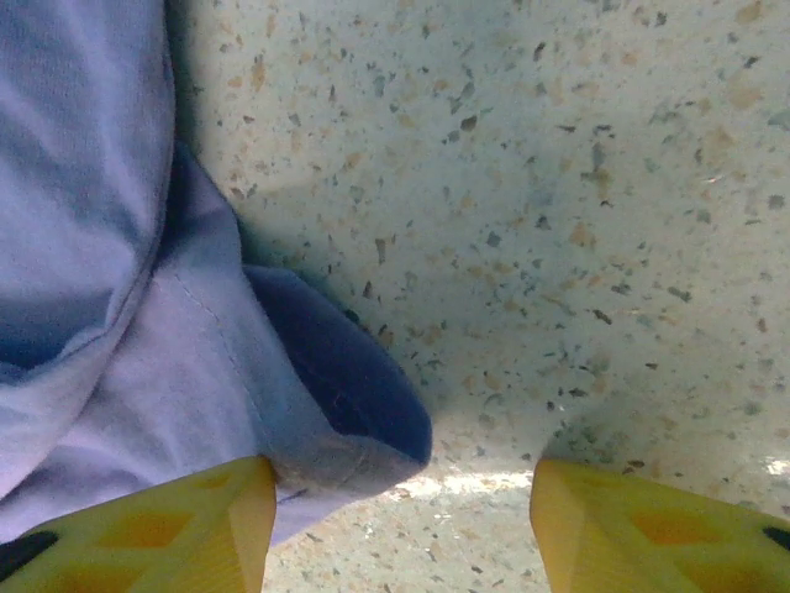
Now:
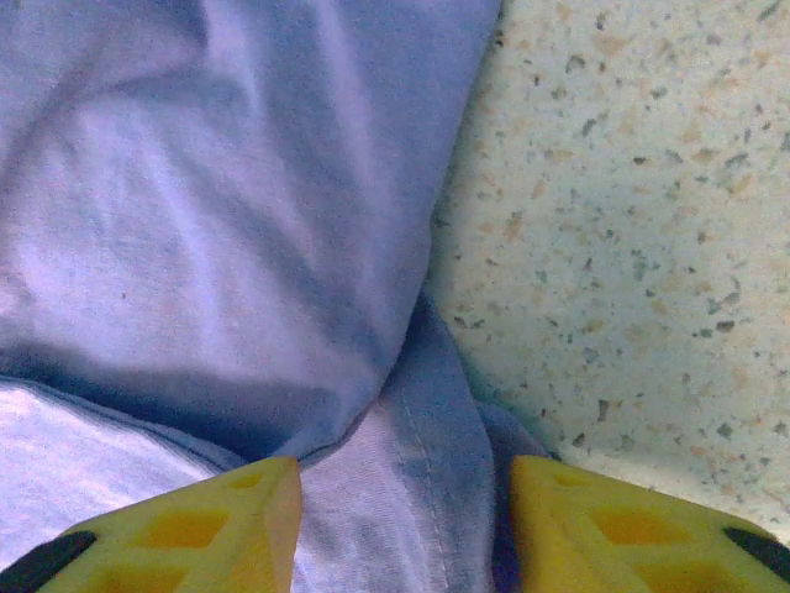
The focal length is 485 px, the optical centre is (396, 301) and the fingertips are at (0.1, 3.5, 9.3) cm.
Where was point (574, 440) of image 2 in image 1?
[364, 291]
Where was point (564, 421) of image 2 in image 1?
[351, 273]
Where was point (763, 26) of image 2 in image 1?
out of view
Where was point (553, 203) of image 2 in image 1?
[287, 35]
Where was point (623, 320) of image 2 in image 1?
[378, 145]
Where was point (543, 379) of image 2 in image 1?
[322, 232]
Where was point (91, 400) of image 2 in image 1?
out of view
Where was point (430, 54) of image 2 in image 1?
out of view
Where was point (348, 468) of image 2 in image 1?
[144, 361]
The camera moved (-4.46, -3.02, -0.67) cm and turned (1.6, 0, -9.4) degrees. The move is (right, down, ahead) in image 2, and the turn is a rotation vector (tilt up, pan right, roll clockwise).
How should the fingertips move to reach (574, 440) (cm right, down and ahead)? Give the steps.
Same point in image 1: (364, 291)
Lens distortion: small
With the camera's turn undone = (364, 291) rotated by (-1.6, 0, 9.4) degrees = (365, 299)
Shift in x = 365 − 574 = -209 px
Pixels from centre = 365 − 396 = -31 px
Depth = (focal length × move right − pixels from centre × move ahead) / shift = (485 × (-4.46) − (-31) × (-0.67)) / (-209) = (-2163.1 − 20.77) / (-209) = -2183.87 / (-209) = 10.4 cm
Right of the camera = (x − centre x) × depth / focal length = (574 − 396) × 10.4 / 485 = 3.8 cm
Down from the camera = (y − centre y) × depth / focal length = (440 − 301) × 10.4 / 485 = 3.0 cm
Offset = (right, down, depth) − fingertips = (3.8, 3.0, 10.4) − (0.1, 3.5, 9.3) = (3.7, -0.5, 1.1) cm
Between the fingers? maybe
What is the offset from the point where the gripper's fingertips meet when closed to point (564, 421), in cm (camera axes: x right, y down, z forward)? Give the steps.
Same point in image 1: (351, 273)
Lens distortion: small
With the camera's turn undone = (351, 273) rotated by (-1.6, 0, 9.4) degrees = (355, 280)
Shift in x = 355 − 564 = -209 px
Pixels from centre = 355 − 396 = -41 px
Depth = (focal length × move right − pixels from centre × move ahead) / shift = (485 × (-4.46) − (-41) × (-0.67)) / (-209) = (-2163.1 − 27.47) / (-209) = -2190.57 / (-209) = 10.5 cm
Right of the camera = (x − centre x) × depth / focal length = (564 − 396) × 10.5 / 485 = 3.6 cm
Down from the camera = (y − centre y) × depth / focal length = (421 − 301) × 10.5 / 485 = 2.6 cm
Offset = (right, down, depth) − fingertips = (3.6, 2.6, 10.5) − (0.1, 3.5, 9.3) = (3.5, -0.9, 1.2) cm
Between the fingers? maybe
